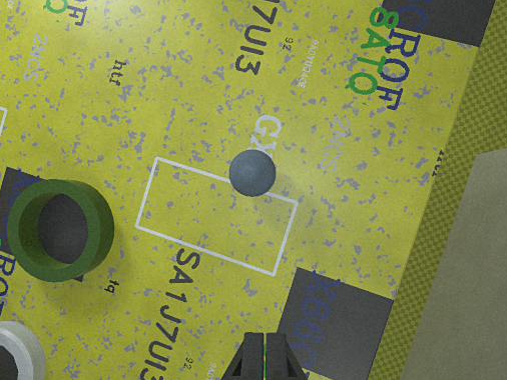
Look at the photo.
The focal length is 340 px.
### Fingertips to the roll of tape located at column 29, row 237, what's the distance?
about 33.5 centimetres

### Fingertips to the ball, what's the distance?
about 18.3 centimetres

### Fingertips to point column 315, row 284, what's the distance?
about 21.6 centimetres

### Fingertips to point column 10, row 277, what's the distance?
about 37.2 centimetres

